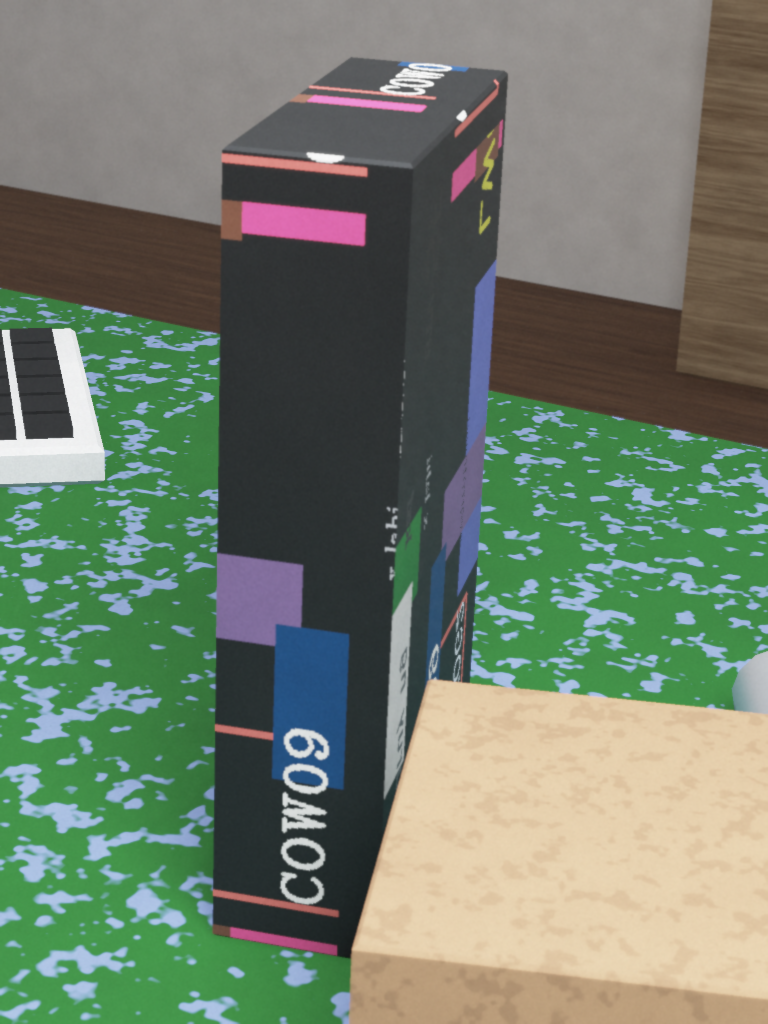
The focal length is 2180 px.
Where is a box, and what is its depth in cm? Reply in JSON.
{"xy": [345, 471], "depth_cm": 44.1}
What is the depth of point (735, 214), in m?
2.94
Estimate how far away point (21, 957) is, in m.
0.48
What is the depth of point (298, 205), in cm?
42.2
